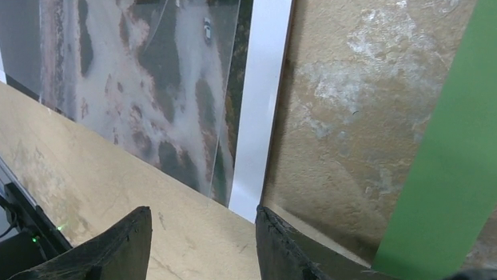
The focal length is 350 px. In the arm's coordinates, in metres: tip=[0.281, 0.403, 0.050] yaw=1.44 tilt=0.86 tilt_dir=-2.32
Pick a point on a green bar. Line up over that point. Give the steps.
Green bar: pixel (483, 126)
Spot straight below the gripper: (238, 195)
Error right in the image ≈ 0.084 m
Error up in the image ≈ 0.054 m
Image right, in the arm's axes = (cos(yaw), sin(yaw)) = (cos(1.44), sin(1.44)) = (0.130, 0.991)
Image up, in the arm's axes = (-sin(yaw), cos(yaw)) = (-0.991, 0.130)
Move = error right × image right + error up × image up = 0.084 × (0.130, 0.991) + 0.054 × (-0.991, 0.130) = (-0.043, 0.090) m
Goal = tip + move = (0.281, 0.403) + (-0.043, 0.090) = (0.238, 0.493) m
Length of the move = √((-0.043)² + 0.090²) = 0.100 m
Lined up already (within 0.02 m)? 0.100 ≥ 0.02, so no
